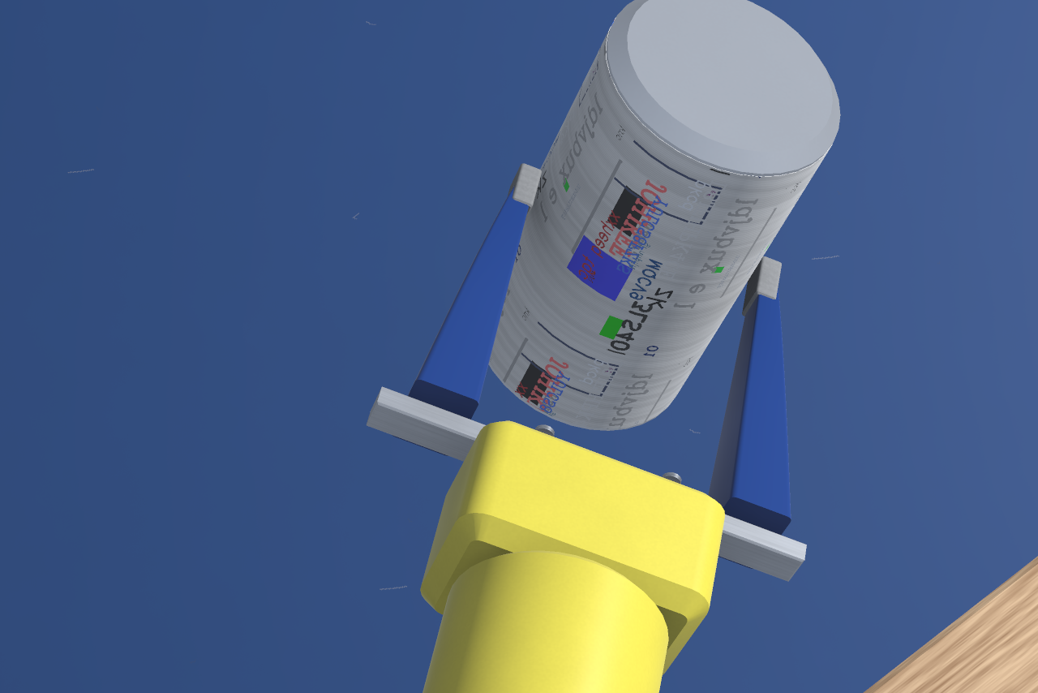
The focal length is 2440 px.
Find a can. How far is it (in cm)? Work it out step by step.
Location: (658, 205)
Edges: (546, 157), (758, 263)
Size in pixels = √((758 - 546)² + (263 - 157)²) = 237 px
Actual size ≈ 6.4 cm
Depth = focal length · actual size / size in pixels = 2440 · 6.4 / 237 = 65.9 cm
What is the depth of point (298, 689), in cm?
154.5
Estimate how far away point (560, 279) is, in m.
0.668
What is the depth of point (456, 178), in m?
1.607
